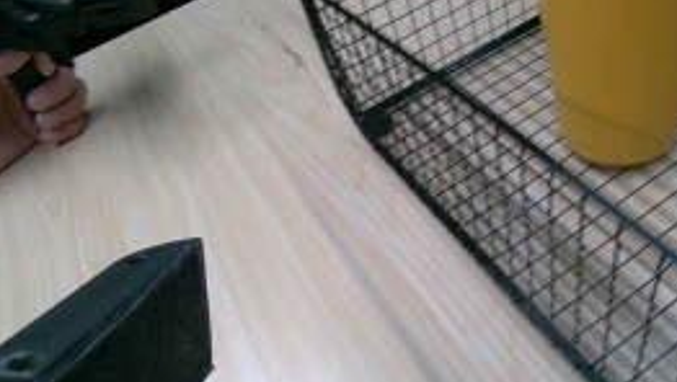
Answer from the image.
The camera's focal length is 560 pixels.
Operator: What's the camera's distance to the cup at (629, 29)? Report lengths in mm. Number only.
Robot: 197
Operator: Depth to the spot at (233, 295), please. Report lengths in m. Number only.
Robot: 0.291
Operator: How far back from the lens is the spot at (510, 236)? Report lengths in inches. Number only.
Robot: 9.9
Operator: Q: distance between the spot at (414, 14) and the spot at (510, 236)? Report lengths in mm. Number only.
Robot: 236
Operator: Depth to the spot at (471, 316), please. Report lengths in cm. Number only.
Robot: 23.9
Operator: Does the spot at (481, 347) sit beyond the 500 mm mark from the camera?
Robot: no
